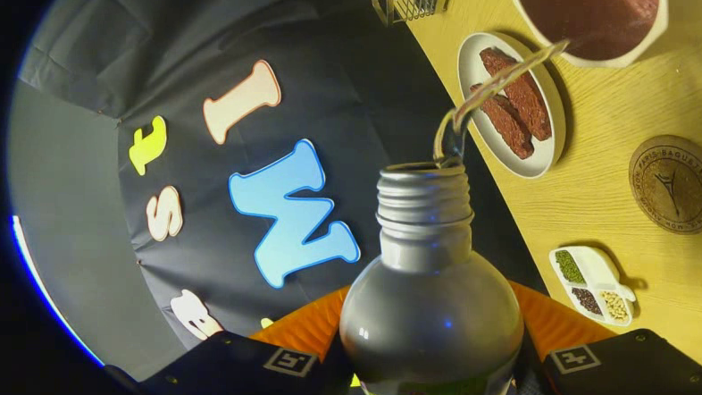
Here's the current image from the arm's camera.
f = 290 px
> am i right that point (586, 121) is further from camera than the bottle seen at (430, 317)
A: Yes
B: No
A
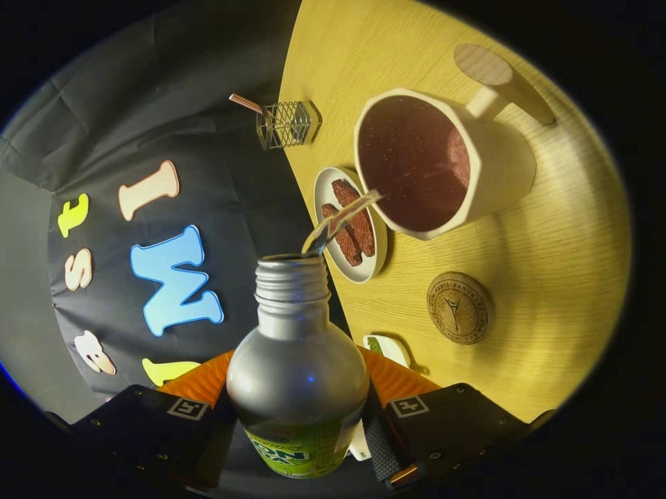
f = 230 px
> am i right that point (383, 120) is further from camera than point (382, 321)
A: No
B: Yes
A
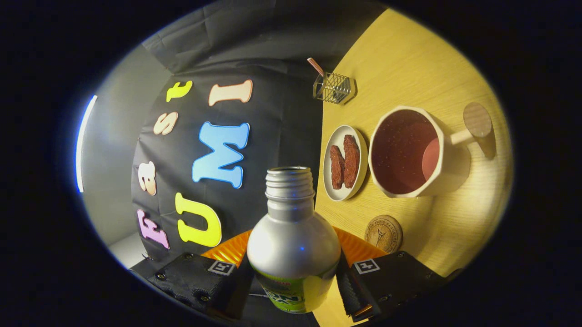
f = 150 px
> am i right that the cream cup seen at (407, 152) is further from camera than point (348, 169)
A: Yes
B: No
B
